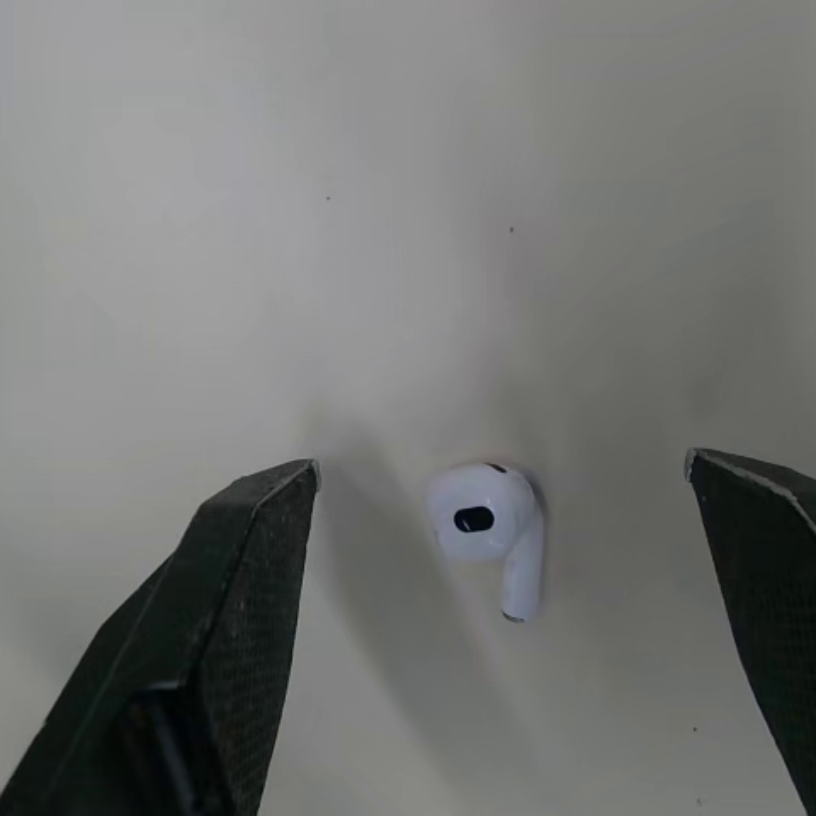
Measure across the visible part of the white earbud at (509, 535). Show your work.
Physical size ≈ 1.5 cm
Edge pixels: (454, 558), (542, 523)
Size in the image = √((542 - 454)² + (558 - 523)²) = 95 px
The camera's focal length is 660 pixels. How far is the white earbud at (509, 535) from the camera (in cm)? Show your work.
Distance from the camera = focal length × physical size / size in the image = 660 × 1.5 / 95 = 10.4 cm
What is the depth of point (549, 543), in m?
0.110
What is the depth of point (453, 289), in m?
0.097
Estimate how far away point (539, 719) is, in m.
0.123
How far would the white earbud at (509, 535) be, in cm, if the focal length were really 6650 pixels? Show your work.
Distance from the camera = focal length × physical size / size in the image = 6650 × 1.5 / 95 = 105.0 cm
